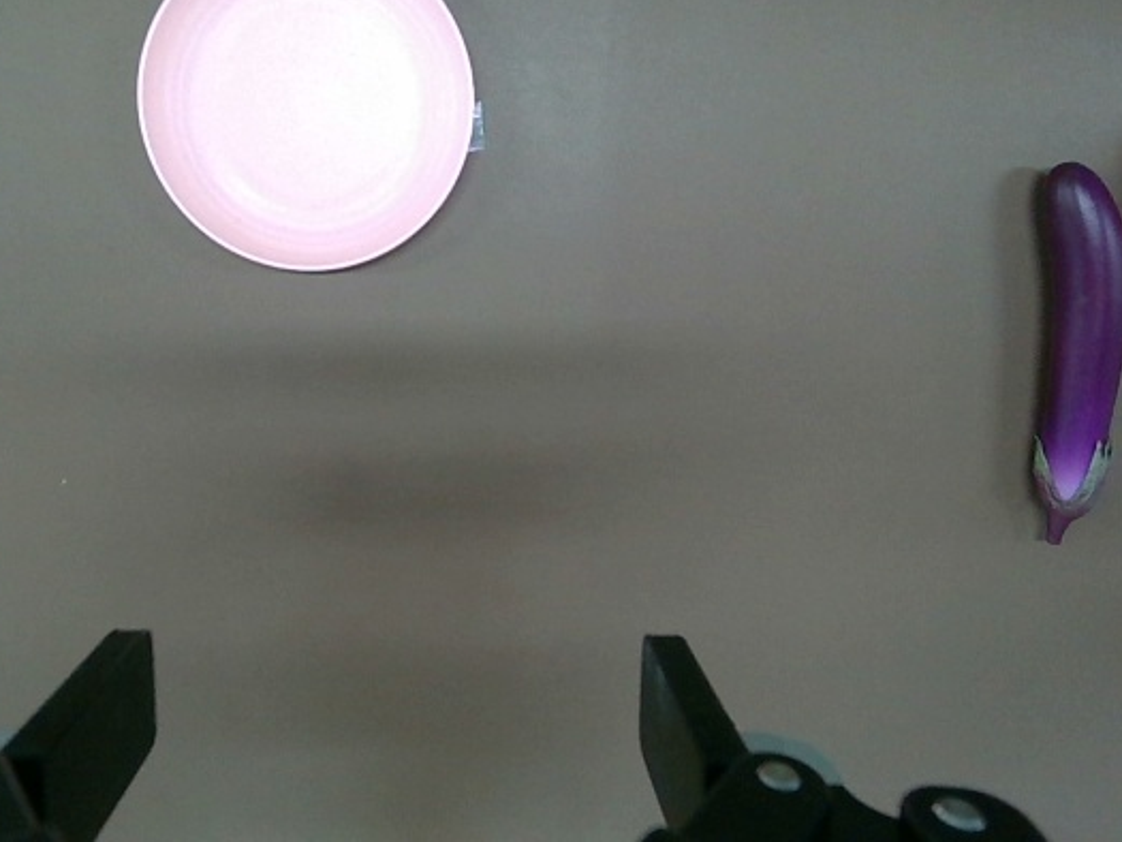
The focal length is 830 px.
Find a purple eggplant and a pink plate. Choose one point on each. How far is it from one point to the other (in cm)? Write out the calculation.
Purple eggplant: at (1084, 231), depth ≈ 50.0 cm
Pink plate: at (306, 88), depth ≈ 50.3 cm
Offset across the image ≈ 48.2 cm
Depth offset = 50.3 − 50.0 = 0.3 cm
Distance = √(offset across the image² + depth offset²) = √(48.2² + 0.3²) = 48.2 cm
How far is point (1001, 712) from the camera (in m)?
0.58
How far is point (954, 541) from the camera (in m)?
0.56
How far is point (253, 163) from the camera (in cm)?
51.0
